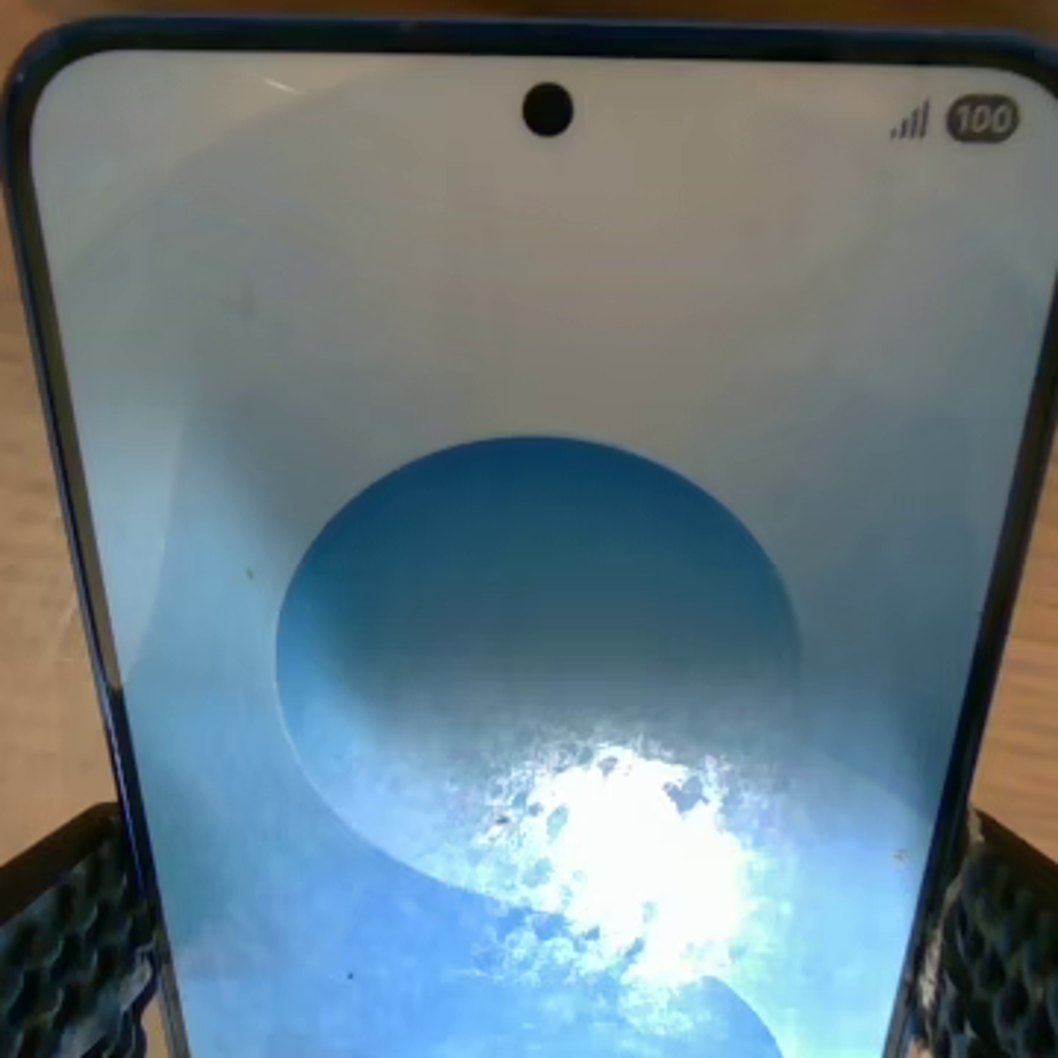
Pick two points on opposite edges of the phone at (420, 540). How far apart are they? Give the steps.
Real size ≈ 7.7 cm
Endpoints: (73, 536), (1025, 547)
Size in the image = √((1025 − 73)² + (547 − 536)²) = 952 px
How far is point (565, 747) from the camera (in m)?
0.083
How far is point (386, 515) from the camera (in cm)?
7.6
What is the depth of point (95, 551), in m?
0.079
